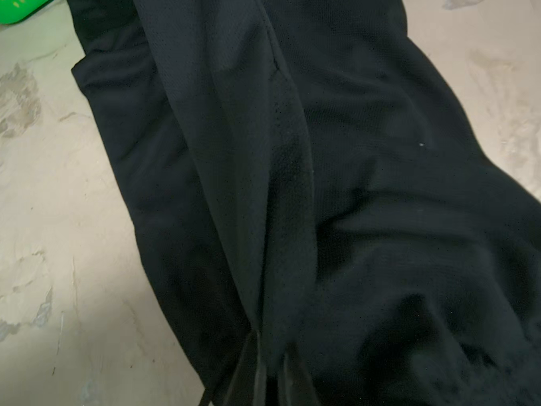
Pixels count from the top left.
Query: Between the point at (21, 369) and the point at (489, 173), which is further from where the shot was taken?
Result: The point at (21, 369).
Query: How far back from the point at (164, 339) is the point at (108, 182) along the optical axis? Use millimetres.
Result: Approx. 33 mm.
Query: More than 100 mm between the camera and the point at (506, 66)? Write 1 for yes and 0 for no.
Result: 1
Query: So how far away from us is the point at (368, 97) in this picture? Use millimetres.
Result: Approx. 187 mm.
Query: So is the point at (465, 79) further from the camera than 90 mm, would you say? Write 1 for yes and 0 for no.
Result: 1
